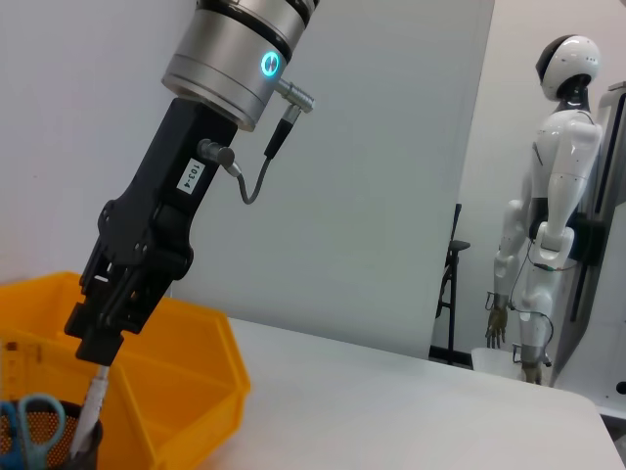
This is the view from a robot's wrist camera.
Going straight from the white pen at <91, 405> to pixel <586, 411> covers fifty-nine centimetres.
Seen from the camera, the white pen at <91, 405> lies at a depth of thirty-five centimetres.
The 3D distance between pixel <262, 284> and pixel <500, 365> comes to one hundred fifty-one centimetres.
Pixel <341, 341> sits eighty-six centimetres from the camera.
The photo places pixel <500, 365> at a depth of two hundred thirteen centimetres.
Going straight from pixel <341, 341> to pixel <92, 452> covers fifty-five centimetres.
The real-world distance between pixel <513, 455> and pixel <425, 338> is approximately twenty-five centimetres.
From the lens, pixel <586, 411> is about seventy-one centimetres away.
